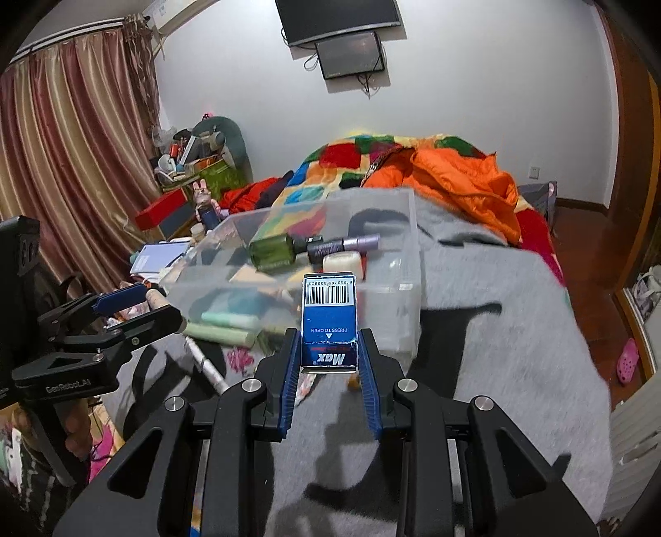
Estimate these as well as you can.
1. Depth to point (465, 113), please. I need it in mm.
Roughly 1241 mm from the viewpoint.
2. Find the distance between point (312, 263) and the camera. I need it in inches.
Around 12.1 in.
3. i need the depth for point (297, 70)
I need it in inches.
Roughly 52.1 in from the viewpoint.
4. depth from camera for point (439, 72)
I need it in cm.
Around 110.7 cm.
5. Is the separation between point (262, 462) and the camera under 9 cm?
no
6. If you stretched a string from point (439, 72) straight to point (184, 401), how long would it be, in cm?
Close to 183.9 cm.
